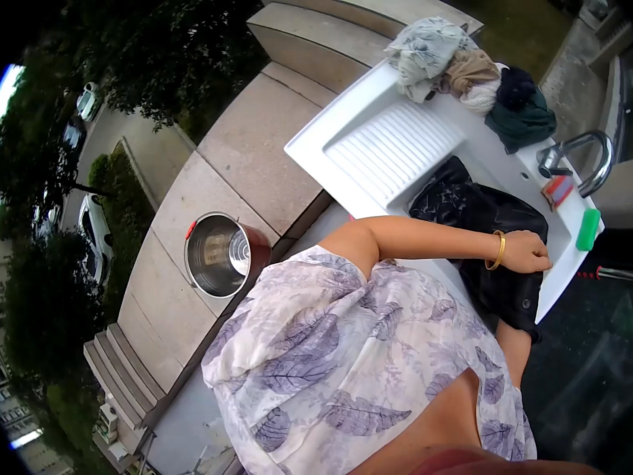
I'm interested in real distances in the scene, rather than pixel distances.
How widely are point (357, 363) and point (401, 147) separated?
49.8 cm

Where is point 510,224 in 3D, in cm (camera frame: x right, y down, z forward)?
(38.6, -3.3, 37.5)

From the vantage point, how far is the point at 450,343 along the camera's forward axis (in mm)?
186

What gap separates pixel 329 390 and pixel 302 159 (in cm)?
46.6

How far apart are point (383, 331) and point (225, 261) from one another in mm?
1155

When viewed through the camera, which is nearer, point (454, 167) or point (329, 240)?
point (329, 240)

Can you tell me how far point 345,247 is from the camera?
298 mm

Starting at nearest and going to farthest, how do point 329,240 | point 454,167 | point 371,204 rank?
point 329,240 → point 371,204 → point 454,167

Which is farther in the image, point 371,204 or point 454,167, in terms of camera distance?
point 454,167

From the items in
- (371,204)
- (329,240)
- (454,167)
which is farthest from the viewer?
(454,167)

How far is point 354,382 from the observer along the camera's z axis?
0.140m

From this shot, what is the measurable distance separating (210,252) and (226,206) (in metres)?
0.279

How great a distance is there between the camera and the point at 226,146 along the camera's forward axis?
1.257 meters

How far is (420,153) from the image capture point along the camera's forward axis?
512mm

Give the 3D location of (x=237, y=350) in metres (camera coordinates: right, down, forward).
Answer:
(-0.049, 0.067, 0.132)

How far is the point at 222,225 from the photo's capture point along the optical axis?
129.0 cm

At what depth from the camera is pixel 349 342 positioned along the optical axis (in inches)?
6.36

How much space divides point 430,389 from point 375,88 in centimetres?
58.0

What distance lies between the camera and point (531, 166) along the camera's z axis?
0.380 metres

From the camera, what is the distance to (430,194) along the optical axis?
56.0 cm

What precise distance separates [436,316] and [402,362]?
0.289ft

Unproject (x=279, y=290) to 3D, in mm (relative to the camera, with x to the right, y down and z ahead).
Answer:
(-29, 41, 189)
